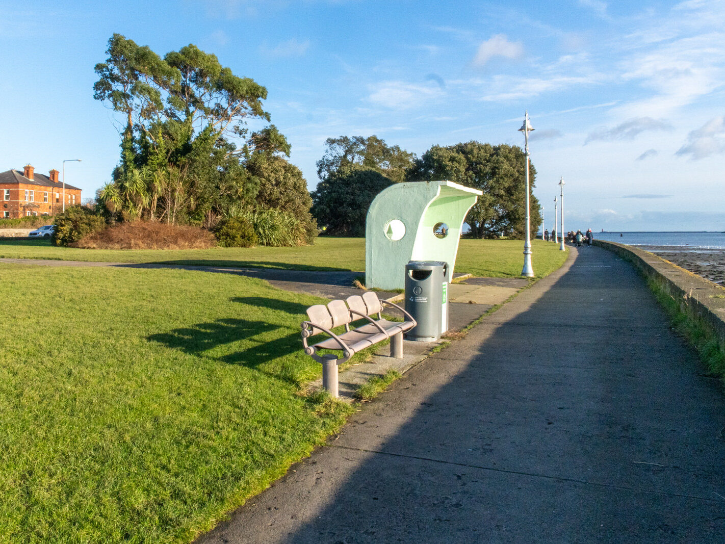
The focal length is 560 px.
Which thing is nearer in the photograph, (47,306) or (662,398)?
(662,398)

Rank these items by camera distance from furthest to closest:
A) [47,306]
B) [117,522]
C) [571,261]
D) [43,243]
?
[43,243] → [571,261] → [47,306] → [117,522]

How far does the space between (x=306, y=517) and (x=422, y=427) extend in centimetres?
158

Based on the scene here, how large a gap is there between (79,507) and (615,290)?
13.3m

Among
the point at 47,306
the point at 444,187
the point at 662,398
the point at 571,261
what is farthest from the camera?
the point at 571,261

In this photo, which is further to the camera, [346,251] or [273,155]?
[273,155]

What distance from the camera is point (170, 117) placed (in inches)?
1430

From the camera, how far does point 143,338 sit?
22.9ft

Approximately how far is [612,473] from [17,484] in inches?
144

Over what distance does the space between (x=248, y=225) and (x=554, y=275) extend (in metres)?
20.6

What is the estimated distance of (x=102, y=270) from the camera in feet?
47.4

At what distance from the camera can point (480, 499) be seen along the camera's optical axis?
3.31 meters

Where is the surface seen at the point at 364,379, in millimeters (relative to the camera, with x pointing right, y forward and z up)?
(24, 5781, -1111)

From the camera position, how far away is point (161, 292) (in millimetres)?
10633

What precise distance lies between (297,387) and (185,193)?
3038 centimetres

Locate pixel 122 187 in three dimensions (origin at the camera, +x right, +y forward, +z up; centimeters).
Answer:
(-1327, 3097, 466)

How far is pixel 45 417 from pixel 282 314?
4663mm

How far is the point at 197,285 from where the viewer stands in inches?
463

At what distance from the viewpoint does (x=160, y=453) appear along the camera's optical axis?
376 cm

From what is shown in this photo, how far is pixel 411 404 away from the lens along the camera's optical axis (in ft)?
16.6

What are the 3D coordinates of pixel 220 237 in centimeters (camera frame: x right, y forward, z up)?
(-839, 3306, 205)

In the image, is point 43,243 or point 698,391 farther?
point 43,243

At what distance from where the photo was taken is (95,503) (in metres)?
3.10
